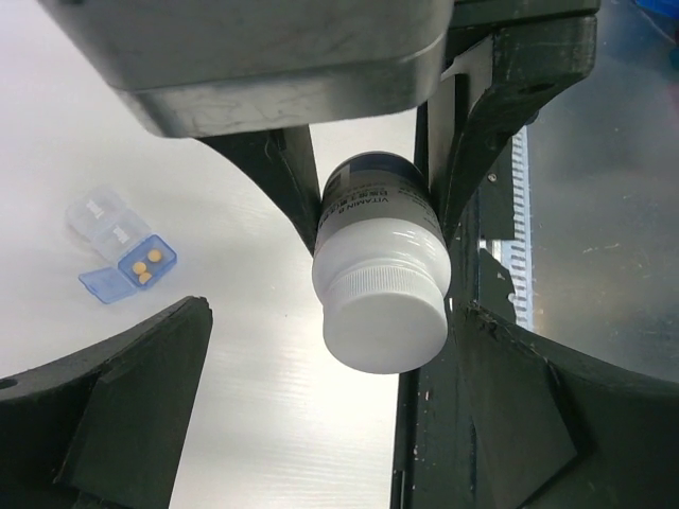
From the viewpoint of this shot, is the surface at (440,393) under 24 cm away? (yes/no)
no
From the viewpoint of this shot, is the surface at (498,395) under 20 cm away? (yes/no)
yes
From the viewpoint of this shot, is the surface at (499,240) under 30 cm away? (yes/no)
no
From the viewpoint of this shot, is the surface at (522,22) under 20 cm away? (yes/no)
yes
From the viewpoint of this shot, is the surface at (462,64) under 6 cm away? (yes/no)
no
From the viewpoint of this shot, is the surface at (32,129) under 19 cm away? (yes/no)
no
